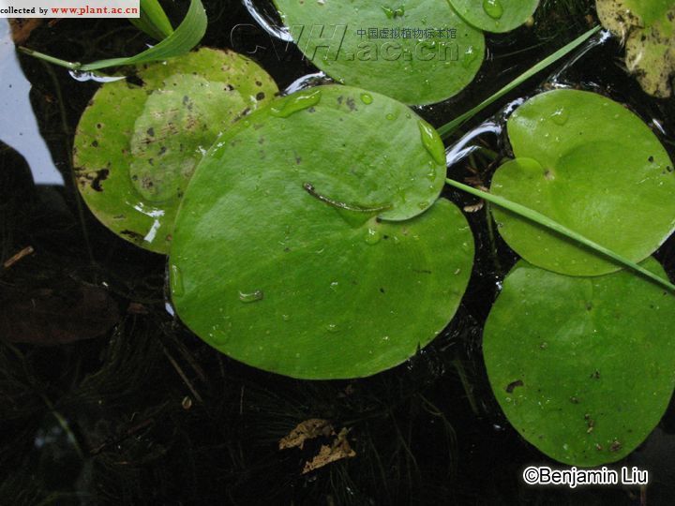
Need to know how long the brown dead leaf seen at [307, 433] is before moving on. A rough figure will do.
11 mm
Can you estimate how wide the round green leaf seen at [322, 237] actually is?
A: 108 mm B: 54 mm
B
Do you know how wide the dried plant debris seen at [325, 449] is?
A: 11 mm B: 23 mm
A
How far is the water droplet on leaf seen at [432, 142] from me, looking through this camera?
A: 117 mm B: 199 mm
A
